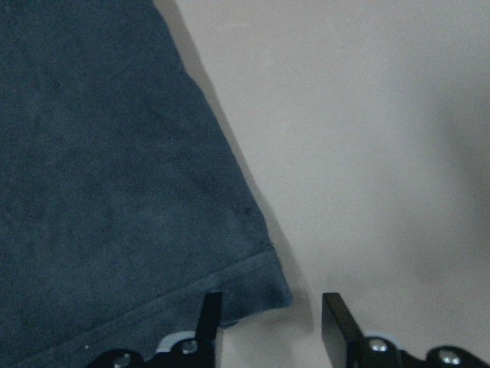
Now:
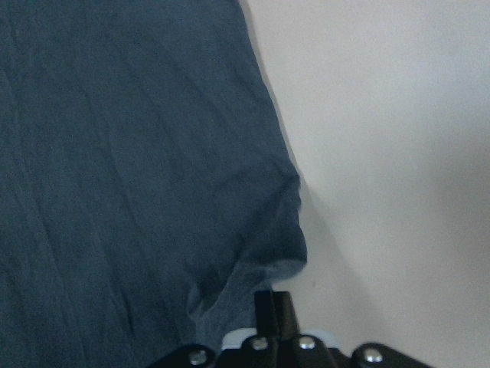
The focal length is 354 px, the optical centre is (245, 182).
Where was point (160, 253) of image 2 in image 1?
out of view
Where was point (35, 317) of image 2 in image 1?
out of view
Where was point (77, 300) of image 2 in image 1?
out of view
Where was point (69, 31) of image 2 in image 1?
out of view
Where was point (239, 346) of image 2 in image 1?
on the gripper
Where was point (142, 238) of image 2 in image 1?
out of view
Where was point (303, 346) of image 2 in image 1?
on the gripper
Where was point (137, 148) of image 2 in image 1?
out of view
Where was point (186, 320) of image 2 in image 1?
out of view
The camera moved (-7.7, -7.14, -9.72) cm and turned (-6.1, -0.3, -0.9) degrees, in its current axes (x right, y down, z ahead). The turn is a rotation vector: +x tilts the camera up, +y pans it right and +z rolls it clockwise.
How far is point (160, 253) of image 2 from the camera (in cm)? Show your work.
Match in image 1: out of view, so can't triangulate
Depth ≈ 24.2 cm
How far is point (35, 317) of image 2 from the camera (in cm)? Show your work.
Match in image 1: out of view, so can't triangulate
Depth ≈ 24.7 cm
